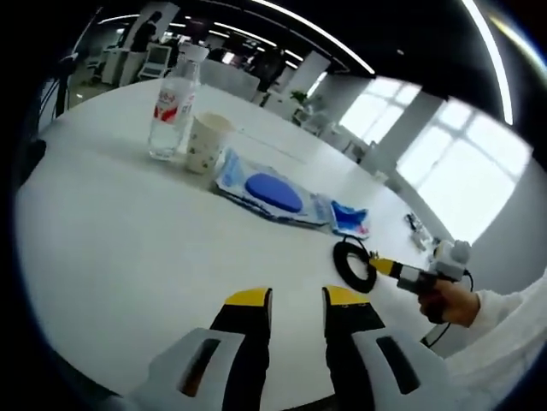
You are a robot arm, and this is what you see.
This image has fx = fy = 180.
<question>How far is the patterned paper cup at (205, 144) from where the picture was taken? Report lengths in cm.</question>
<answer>The depth is 22 centimeters.</answer>
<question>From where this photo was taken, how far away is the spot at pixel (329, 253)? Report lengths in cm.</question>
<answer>Approximately 30 centimeters.</answer>
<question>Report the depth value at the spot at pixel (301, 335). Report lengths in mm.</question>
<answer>162 millimeters, roughly.</answer>
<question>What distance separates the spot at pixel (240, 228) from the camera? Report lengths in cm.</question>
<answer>I'd say 23 centimeters.</answer>
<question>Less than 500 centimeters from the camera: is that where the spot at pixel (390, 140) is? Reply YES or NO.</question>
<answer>YES</answer>
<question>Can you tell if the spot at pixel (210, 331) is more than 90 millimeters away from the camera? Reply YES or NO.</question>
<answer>NO</answer>
